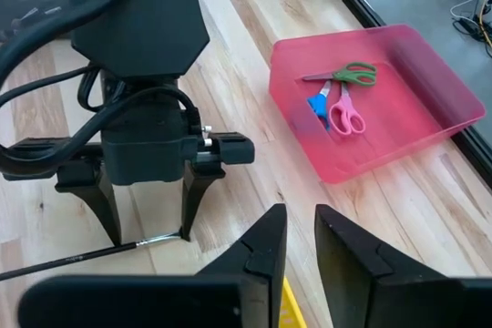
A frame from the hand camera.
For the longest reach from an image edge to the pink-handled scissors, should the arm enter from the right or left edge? left
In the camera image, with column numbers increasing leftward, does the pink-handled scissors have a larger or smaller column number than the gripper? smaller
